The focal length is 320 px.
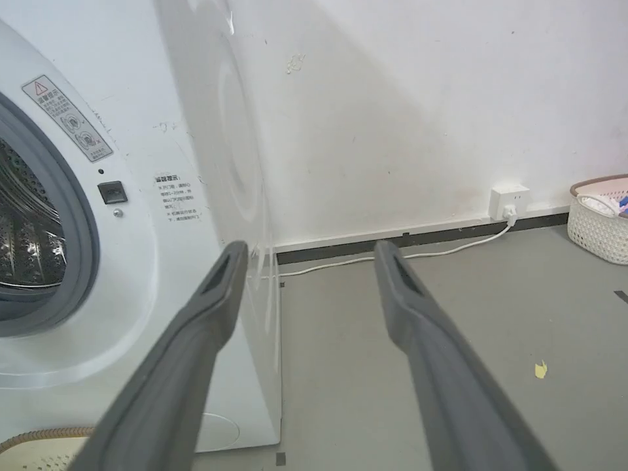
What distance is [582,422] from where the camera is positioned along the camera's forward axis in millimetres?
525

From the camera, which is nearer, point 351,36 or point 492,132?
point 351,36

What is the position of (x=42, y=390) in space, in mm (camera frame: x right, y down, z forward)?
(-386, 221, 419)

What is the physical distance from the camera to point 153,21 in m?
0.249

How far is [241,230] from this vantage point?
0.449 metres

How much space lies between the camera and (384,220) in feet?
3.231

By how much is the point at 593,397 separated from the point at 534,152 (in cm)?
65.6

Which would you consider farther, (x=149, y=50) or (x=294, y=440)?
(x=294, y=440)

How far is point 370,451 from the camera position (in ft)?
1.698

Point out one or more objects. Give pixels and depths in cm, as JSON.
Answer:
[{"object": "white socket", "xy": [507, 195], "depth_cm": 96.5}]

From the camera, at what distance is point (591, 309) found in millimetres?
738

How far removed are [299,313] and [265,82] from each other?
22.74 inches

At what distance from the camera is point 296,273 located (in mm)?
975

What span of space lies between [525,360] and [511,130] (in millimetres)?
607

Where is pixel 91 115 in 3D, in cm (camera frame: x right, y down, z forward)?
(-20.3, -11.0, 29.2)

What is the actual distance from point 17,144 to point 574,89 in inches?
45.54

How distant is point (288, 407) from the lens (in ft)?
1.962

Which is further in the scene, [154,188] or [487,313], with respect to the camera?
[487,313]
